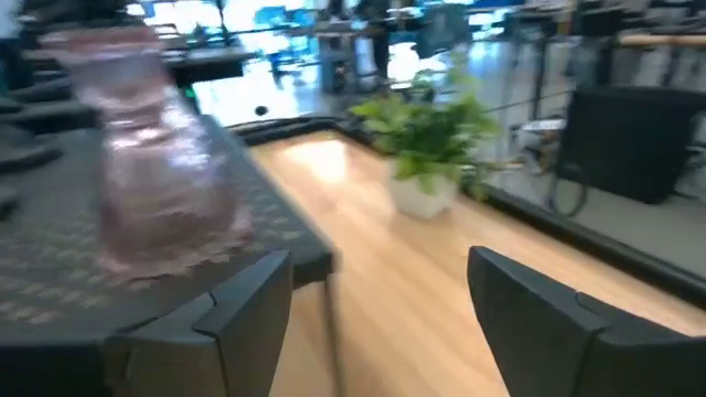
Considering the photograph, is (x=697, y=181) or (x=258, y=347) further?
(x=697, y=181)

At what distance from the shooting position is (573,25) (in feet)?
7.32

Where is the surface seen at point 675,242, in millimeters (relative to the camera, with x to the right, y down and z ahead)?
(1556, 187, 1682)

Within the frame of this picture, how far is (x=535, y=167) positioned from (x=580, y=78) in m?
0.73

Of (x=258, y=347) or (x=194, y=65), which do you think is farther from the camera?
(x=194, y=65)

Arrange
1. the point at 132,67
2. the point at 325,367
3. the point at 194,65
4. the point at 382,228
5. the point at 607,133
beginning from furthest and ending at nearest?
1. the point at 607,133
2. the point at 194,65
3. the point at 382,228
4. the point at 325,367
5. the point at 132,67

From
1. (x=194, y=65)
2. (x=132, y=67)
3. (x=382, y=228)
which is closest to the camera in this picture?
(x=132, y=67)

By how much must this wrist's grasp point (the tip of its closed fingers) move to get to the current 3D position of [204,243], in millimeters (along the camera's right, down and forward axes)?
(-72, -1, 44)

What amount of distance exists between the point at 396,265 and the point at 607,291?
7.24 inches

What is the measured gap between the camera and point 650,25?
2.26 m

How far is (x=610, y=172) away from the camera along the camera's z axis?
204.1 cm

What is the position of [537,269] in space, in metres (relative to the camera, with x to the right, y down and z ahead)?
(0.180, 0.064, 0.338)

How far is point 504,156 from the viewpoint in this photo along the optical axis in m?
2.83

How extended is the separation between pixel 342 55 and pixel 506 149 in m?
2.52

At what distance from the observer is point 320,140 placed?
73.4 cm

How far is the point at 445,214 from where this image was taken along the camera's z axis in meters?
0.44

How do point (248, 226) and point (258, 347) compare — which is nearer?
point (258, 347)

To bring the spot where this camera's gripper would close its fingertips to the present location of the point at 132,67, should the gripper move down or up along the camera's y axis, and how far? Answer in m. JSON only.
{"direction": "up", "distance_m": 0.074}

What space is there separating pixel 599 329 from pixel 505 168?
278.4 cm

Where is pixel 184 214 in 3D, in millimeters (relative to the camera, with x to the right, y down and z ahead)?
(-68, 5, 148)

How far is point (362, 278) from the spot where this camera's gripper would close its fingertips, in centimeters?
24.0

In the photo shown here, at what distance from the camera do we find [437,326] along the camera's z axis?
0.28 m

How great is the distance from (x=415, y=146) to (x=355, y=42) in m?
4.47

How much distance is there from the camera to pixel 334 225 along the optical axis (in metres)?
0.43

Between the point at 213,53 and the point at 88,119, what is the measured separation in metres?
0.39

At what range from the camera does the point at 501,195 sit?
426 mm

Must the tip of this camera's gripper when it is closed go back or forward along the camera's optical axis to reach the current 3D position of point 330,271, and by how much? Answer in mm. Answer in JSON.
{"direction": "forward", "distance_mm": 41}
